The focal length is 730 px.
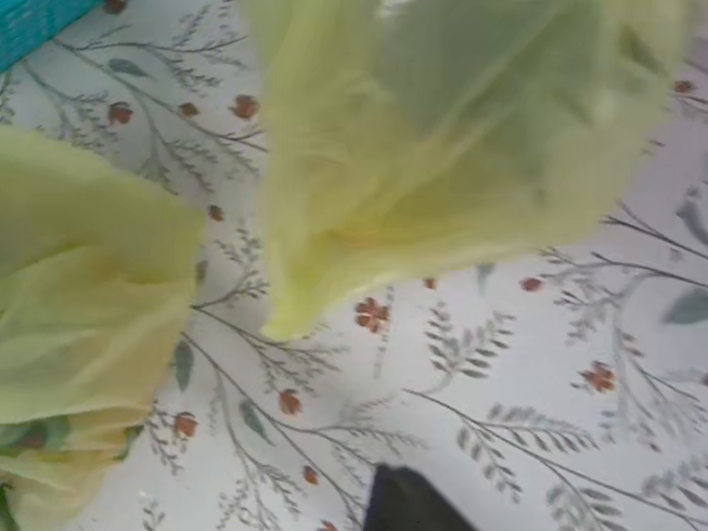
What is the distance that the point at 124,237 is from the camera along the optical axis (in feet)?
0.867

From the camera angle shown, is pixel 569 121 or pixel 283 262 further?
pixel 283 262

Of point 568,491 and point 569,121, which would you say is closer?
point 569,121

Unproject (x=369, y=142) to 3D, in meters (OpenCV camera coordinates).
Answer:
(0.005, -0.041, 0.272)

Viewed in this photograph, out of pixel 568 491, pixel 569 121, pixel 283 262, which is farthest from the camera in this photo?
pixel 568 491

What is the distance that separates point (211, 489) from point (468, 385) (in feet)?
0.449

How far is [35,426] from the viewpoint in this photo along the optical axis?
0.231 metres

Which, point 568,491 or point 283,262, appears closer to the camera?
point 283,262

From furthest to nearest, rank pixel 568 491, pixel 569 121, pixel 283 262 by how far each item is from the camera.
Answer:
1. pixel 568 491
2. pixel 283 262
3. pixel 569 121

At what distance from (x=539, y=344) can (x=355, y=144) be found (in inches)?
7.77

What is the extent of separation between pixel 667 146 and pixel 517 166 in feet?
0.781

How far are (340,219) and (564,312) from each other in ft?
0.567

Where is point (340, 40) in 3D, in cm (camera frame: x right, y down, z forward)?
(-0.3, -7.1, 25.4)

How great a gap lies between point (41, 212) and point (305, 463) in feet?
0.680

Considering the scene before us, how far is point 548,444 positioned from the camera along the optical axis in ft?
1.389

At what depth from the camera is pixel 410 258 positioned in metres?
0.321

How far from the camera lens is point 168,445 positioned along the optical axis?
37.8 centimetres

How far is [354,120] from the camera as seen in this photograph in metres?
0.264

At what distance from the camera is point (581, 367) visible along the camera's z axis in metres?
0.438

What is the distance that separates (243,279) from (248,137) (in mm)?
79

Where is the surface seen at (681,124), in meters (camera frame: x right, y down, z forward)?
(0.173, -0.080, 0.491)

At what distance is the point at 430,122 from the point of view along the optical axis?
0.264 m

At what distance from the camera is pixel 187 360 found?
0.390m
